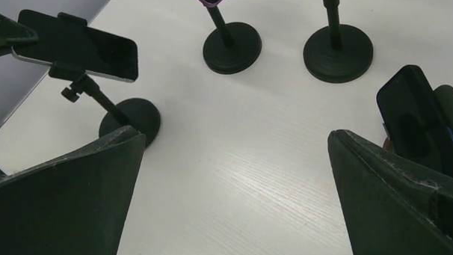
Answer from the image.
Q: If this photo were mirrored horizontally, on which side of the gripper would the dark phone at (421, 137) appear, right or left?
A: Left.
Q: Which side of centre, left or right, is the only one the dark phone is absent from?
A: Left.
